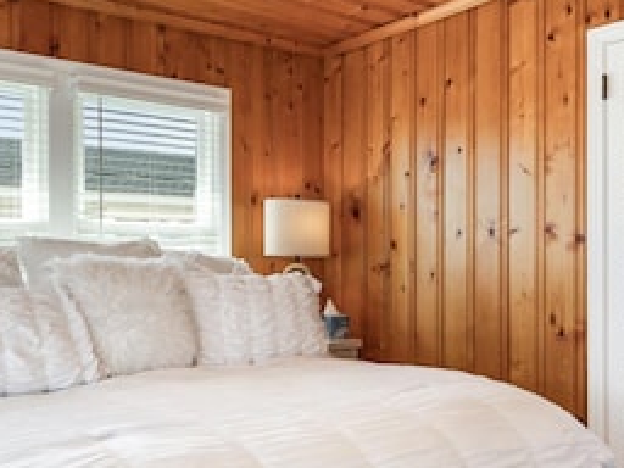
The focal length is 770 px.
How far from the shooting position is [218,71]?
164 inches

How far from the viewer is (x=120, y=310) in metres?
2.75

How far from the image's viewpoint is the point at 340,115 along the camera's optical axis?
4.52 metres

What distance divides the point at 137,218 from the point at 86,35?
896mm

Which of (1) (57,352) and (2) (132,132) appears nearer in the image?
(1) (57,352)

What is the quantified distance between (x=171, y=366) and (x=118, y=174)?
131 centimetres

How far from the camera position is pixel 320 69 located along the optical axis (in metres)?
4.63

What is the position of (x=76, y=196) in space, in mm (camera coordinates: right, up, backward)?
(-1110, 173, -3568)

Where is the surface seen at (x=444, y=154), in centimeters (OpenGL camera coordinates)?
(65, 38, -391)

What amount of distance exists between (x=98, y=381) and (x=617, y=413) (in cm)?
203

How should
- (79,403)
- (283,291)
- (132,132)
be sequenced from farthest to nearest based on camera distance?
1. (132,132)
2. (283,291)
3. (79,403)

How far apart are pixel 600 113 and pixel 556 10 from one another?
1.71 ft

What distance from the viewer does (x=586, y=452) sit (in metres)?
2.18

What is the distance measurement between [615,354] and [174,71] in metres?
2.48

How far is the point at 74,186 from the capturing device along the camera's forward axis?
3566 millimetres

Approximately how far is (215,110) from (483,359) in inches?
74.1

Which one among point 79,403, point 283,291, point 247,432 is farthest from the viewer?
point 283,291

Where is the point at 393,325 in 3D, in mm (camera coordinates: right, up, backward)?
(432, -501, -4164)

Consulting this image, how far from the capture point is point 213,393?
2.20 metres

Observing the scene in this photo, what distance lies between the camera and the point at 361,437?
1809 millimetres

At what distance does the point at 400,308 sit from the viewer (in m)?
4.13

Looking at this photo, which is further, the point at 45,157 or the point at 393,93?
the point at 393,93

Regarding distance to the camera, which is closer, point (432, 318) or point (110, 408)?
point (110, 408)
